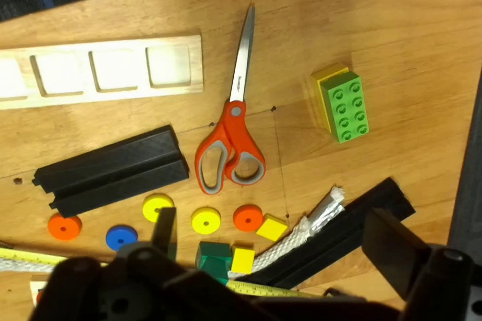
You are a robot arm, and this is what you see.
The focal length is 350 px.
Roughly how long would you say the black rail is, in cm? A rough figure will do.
15 centimeters or so.

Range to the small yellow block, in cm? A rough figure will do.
Roughly 46 centimeters.

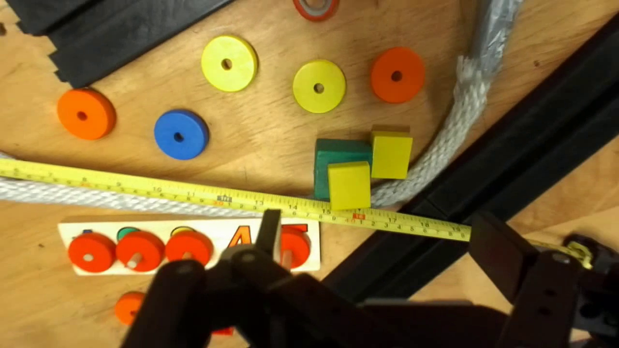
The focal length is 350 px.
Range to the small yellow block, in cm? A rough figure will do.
Roughly 24 centimeters.

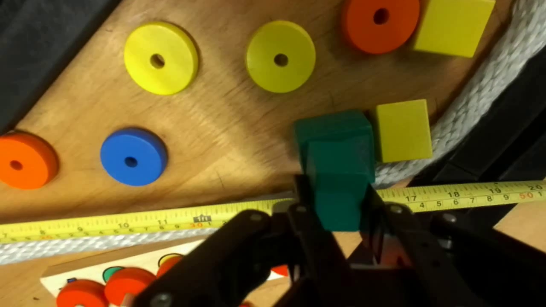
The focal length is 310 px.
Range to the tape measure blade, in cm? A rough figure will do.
Roughly 19 centimeters.

